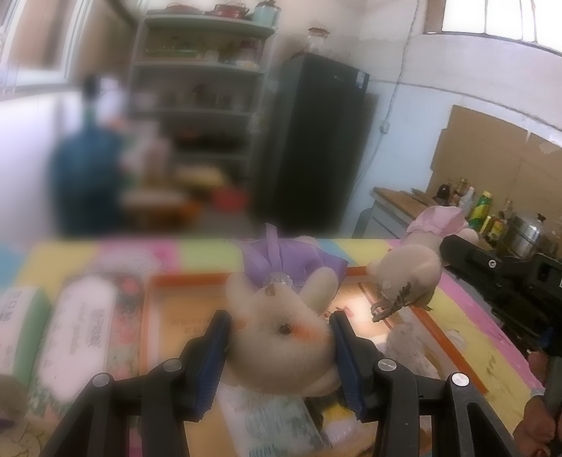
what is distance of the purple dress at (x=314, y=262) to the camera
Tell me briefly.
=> Somewhere near 13.7 cm.
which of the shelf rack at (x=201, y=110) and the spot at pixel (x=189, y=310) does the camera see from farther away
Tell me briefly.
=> The farther one is the shelf rack at (x=201, y=110).
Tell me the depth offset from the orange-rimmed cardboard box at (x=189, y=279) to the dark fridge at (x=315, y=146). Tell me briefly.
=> 159.6 cm farther.
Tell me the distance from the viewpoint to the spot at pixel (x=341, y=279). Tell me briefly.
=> The spot at pixel (x=341, y=279) sits about 13.9 cm away.
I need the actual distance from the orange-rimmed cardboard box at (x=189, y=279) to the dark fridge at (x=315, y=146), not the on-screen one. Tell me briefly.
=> That's roughly 176.6 cm.
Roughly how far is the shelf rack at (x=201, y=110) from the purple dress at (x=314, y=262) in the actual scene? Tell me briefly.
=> I'd say 186.8 cm.
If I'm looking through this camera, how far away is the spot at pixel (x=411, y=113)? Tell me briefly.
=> Its depth is about 152.6 cm.
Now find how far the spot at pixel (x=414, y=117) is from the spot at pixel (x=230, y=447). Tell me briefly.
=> ~194.6 cm
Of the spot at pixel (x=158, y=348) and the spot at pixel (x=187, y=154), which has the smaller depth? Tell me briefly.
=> The spot at pixel (x=158, y=348) is nearer the lens.
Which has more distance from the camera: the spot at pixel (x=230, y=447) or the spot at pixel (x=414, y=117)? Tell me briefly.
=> The spot at pixel (x=414, y=117) is further.
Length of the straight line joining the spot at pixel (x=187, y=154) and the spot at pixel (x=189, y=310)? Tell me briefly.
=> That's roughly 172.3 cm.
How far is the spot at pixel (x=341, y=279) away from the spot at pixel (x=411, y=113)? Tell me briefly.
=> Close to 187.4 cm.
